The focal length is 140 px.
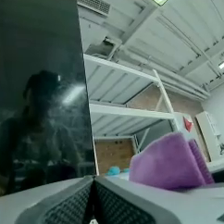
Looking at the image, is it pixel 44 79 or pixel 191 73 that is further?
pixel 191 73

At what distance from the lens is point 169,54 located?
2.403m

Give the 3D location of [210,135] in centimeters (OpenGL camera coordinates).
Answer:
(245.2, -58.7, -316.5)

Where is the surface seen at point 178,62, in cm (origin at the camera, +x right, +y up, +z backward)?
(133.7, 96.9, -261.8)

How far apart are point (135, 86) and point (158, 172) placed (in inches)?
48.03

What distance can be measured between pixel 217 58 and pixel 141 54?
1.860 m

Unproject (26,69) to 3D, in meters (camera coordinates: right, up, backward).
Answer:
(-0.200, 0.100, -0.282)

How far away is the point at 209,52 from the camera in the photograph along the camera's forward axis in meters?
2.463

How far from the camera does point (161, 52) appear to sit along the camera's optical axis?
90.92 inches

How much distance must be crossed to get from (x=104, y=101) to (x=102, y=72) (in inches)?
16.73

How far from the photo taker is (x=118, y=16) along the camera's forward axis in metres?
1.620

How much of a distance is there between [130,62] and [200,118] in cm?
262.9

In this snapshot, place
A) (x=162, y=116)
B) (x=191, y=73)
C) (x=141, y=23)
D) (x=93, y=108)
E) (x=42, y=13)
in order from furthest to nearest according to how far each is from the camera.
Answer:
(x=191, y=73)
(x=141, y=23)
(x=162, y=116)
(x=93, y=108)
(x=42, y=13)

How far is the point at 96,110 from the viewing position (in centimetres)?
63.4

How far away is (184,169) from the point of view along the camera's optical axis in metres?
0.095

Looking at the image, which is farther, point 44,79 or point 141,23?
point 141,23

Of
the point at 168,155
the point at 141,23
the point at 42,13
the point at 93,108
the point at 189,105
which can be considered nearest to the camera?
the point at 168,155

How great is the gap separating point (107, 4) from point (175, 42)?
134.0cm

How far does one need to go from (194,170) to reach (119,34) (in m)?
2.137

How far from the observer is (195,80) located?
3.223 m

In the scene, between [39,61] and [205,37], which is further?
[205,37]

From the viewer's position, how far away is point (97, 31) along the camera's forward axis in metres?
1.445

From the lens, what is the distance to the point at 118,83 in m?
1.198
